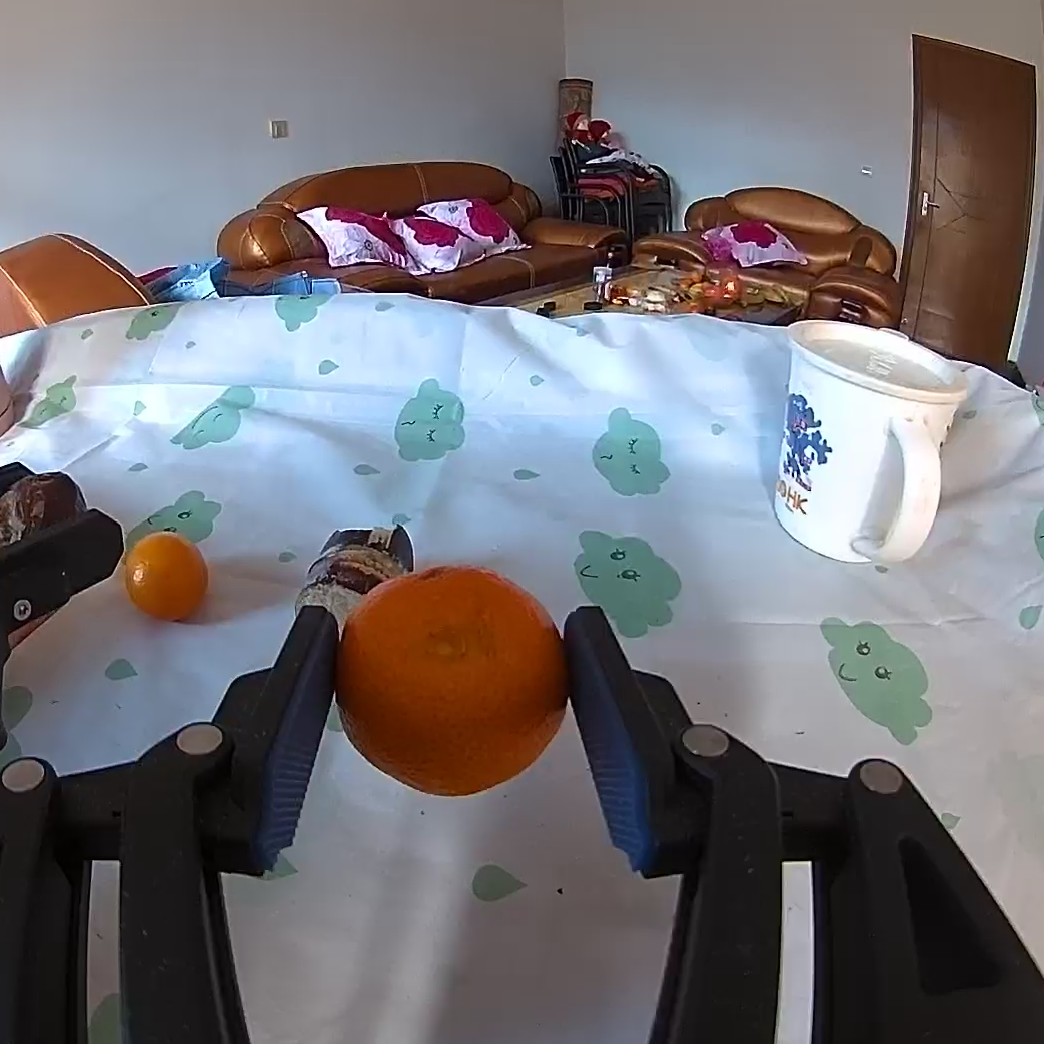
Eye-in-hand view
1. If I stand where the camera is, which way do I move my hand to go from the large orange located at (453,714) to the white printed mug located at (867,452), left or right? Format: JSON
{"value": "right"}
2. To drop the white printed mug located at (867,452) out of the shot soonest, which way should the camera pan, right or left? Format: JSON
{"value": "left"}
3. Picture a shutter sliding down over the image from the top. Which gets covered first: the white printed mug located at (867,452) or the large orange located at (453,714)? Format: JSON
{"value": "the white printed mug"}
